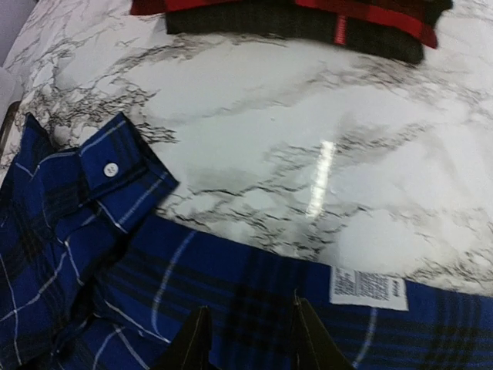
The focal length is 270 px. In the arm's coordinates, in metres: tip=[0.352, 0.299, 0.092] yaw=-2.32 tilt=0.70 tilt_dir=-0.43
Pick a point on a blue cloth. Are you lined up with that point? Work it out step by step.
Blue cloth: at (103, 277)
Where the gripper would land, going straight down: (268, 288)
Gap right in the picture ≈ -0.118 m
Gap up in the picture ≈ -0.001 m
Picture right, in the arm's axes = (cos(yaw), sin(yaw)) = (cos(-2.32), sin(-2.32)) = (-0.681, -0.732)
Picture up, in the arm's axes = (-sin(yaw), cos(yaw)) = (0.732, -0.681)
Move = gap right * picture right + gap up * picture up = -0.118 * (-0.681, -0.732) + (-0.001) * (0.732, -0.681) = (0.080, 0.087) m
New position = tip + move = (0.352, 0.299) + (0.080, 0.087) = (0.432, 0.386) m
Length of the move = sqrt(0.080^2 + 0.087^2) = 0.118 m
Lined up (within 0.02 m)? 0.118 >= 0.02, so no
